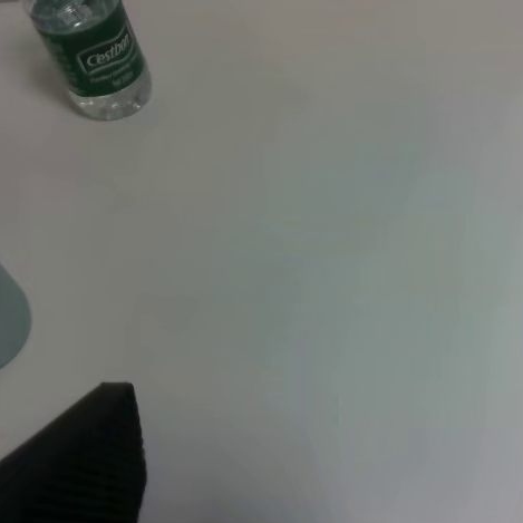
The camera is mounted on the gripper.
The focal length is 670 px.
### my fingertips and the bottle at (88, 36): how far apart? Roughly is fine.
The gap is 40 cm.

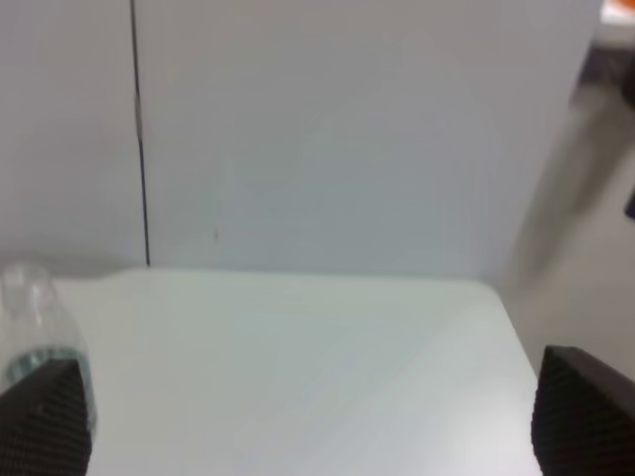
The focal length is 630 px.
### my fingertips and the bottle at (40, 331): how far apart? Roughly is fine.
The gap is 43 cm.

